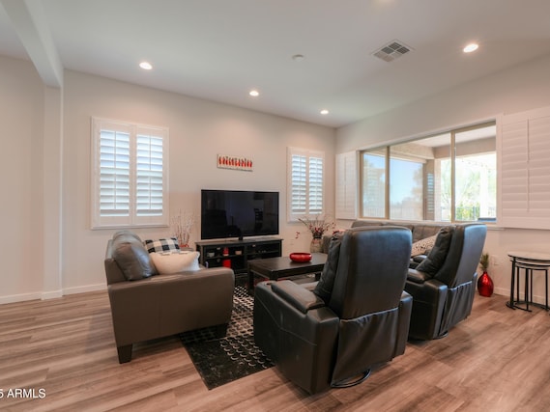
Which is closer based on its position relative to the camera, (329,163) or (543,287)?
(543,287)

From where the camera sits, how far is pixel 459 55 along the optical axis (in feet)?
11.3

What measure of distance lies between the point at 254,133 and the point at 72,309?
377 cm

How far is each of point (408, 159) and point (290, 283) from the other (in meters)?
4.28

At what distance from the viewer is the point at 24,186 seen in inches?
148

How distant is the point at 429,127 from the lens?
4655mm

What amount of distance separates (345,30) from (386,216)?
364 centimetres

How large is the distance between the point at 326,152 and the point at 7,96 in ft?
16.9

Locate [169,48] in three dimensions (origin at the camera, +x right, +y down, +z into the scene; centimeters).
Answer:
(-122, -183, 346)

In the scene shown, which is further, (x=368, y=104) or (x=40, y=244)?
(x=368, y=104)

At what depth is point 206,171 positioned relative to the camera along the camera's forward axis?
4979mm

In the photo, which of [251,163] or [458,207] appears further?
[251,163]

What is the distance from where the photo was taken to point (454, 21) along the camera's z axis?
2827 mm

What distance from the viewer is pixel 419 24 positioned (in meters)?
2.88

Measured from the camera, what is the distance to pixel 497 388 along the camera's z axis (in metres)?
1.99

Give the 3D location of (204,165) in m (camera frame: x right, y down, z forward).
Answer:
(-1.17, -0.68, 4.96)

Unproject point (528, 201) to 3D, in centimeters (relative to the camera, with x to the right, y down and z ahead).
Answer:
(313, -6, 350)

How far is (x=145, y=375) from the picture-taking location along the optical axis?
2189mm

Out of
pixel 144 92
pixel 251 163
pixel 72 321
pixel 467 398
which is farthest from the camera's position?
pixel 251 163

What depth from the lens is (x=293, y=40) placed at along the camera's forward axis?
127 inches

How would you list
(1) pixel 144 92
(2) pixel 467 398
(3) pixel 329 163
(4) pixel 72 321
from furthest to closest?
(3) pixel 329 163, (1) pixel 144 92, (4) pixel 72 321, (2) pixel 467 398

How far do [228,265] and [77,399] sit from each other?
9.47 feet

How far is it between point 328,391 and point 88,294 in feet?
11.3
